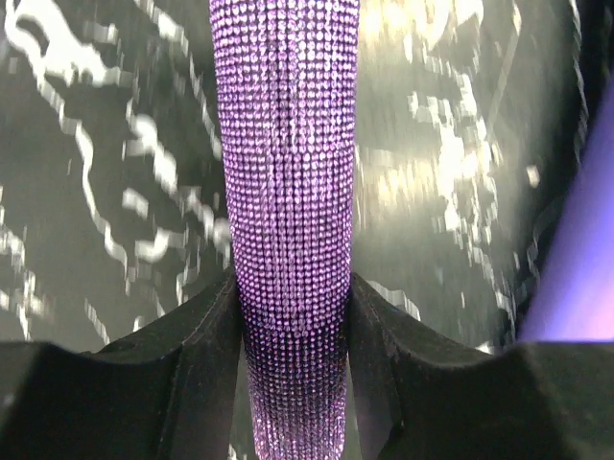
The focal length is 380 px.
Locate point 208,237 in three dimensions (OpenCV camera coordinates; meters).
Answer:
(-0.040, 0.002, 0.164)

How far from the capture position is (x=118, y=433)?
2.9 centimetres

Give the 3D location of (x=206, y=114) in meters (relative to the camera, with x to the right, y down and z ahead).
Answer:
(-0.036, -0.046, 0.144)

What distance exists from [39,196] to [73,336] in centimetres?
7.1

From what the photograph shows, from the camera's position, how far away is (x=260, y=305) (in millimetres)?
103

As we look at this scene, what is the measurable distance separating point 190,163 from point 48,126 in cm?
5.6

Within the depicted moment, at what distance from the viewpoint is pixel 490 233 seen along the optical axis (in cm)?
16.7

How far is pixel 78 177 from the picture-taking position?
0.498 feet

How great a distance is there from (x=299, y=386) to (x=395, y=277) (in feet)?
0.241

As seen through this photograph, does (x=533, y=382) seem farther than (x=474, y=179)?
No

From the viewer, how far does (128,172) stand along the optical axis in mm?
152

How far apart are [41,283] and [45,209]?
0.037m

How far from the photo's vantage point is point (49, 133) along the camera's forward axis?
0.145 metres

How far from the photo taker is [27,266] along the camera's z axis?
0.547 ft

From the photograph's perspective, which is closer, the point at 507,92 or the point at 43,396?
the point at 43,396

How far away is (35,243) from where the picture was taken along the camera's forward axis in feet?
0.533

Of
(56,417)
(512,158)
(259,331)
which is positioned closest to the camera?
(56,417)

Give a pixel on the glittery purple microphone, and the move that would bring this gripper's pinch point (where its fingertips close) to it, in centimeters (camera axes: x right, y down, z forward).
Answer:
(288, 192), offset (-0.1, -3.0, -4.2)
